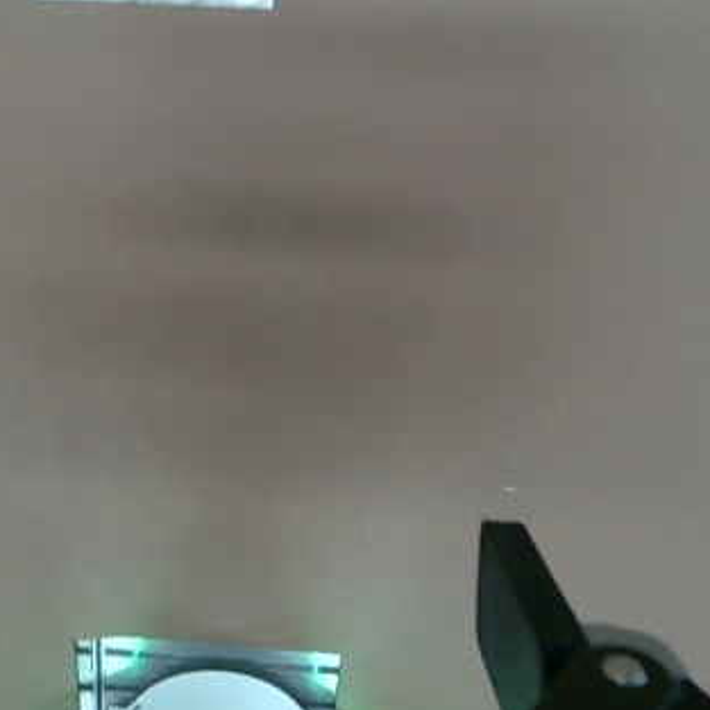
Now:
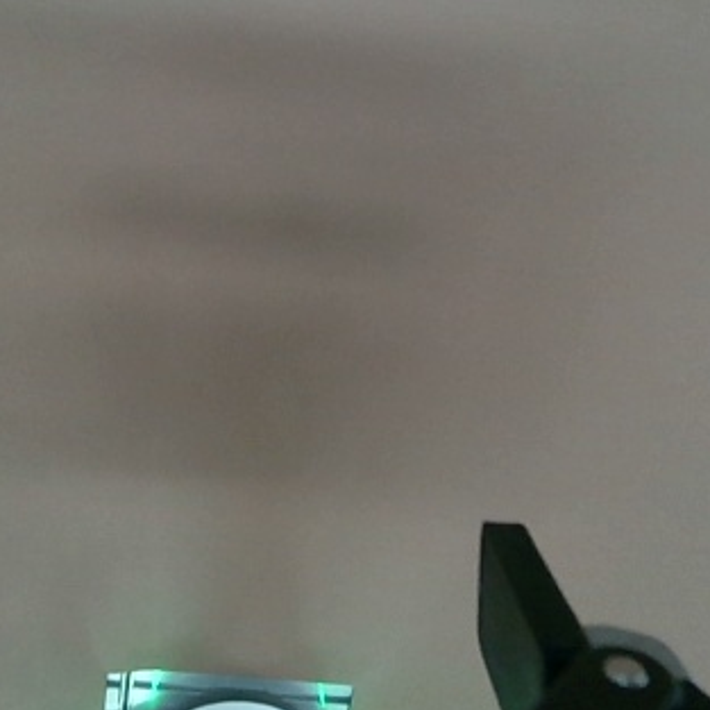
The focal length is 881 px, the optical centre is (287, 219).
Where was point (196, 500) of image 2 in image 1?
[151, 456]
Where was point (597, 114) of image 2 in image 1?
out of view
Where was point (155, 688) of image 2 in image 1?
[135, 656]
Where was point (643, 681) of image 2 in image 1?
on the gripper
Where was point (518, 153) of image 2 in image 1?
[484, 45]
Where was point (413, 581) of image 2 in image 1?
[401, 545]
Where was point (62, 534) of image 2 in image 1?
[13, 494]
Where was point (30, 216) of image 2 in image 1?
out of view
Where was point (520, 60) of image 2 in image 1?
out of view
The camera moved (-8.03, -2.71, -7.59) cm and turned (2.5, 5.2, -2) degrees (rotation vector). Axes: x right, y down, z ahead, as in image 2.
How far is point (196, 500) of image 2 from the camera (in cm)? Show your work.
Match in image 1: (151, 456)
Lens distortion: small
With the camera's turn undone = (151, 456) rotated by (-2.5, -5.2, 2) degrees = (56, 496)
Disparity in x = 56 - 196 = -140 px
Pixels from centre = 56 - 287 = -231 px
Depth = (focal length * move right - pixels from centre * move ahead) / disparity = (881 * (-8.03) - (-231) * (-7.59)) / (-140) = (-7074.43 - 1753.29) / (-140) = -8827.72 / (-140) = 63.1 cm
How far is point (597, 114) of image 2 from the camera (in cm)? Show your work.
Match in image 1: out of view, so can't triangulate
Depth: about 54.3 cm
